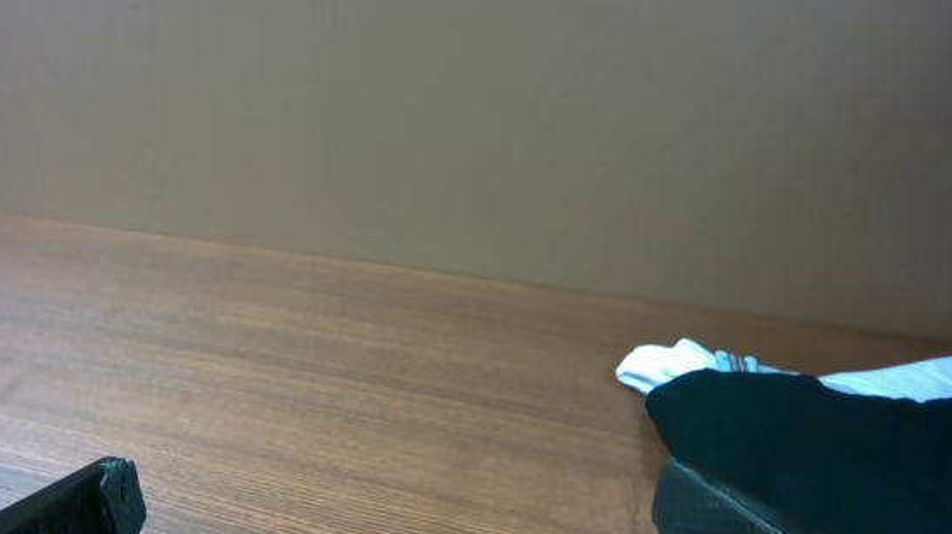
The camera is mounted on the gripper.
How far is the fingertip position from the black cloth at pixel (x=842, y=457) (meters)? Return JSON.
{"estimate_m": 0.388}
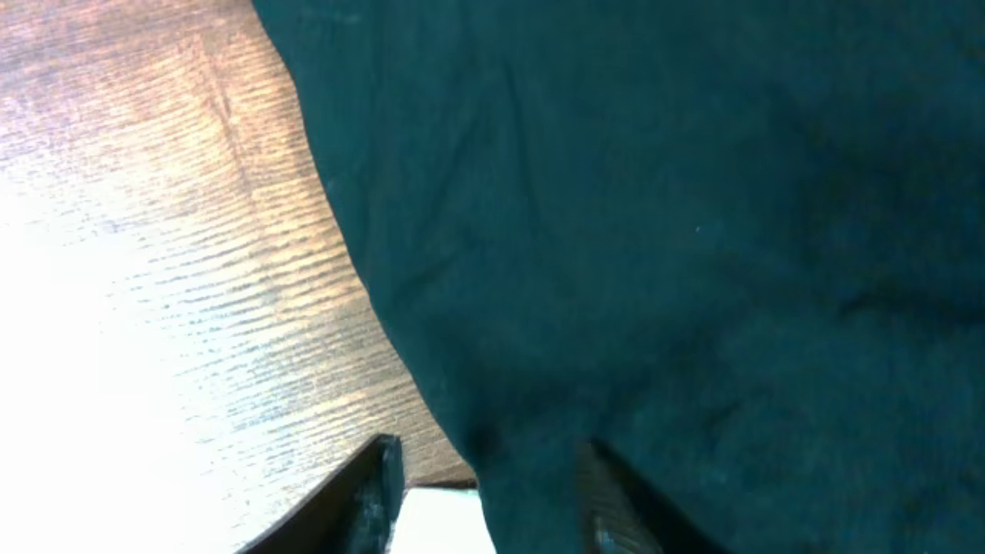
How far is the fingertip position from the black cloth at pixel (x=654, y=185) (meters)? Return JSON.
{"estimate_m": 0.103}
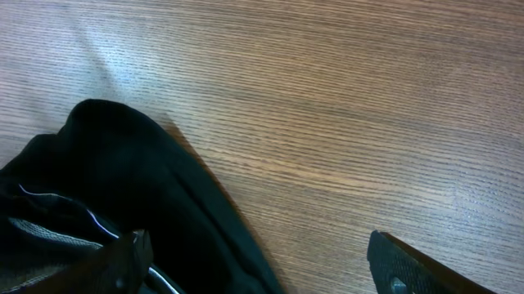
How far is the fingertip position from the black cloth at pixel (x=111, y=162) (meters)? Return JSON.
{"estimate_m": 0.145}
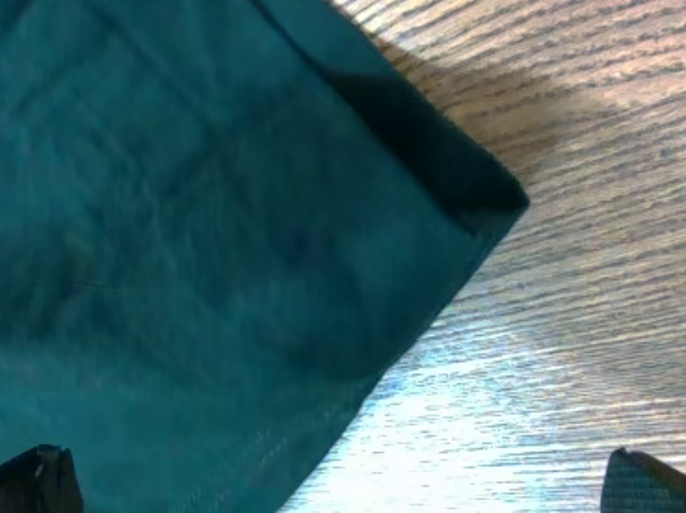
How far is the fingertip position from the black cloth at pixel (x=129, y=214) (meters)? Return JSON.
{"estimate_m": 0.100}
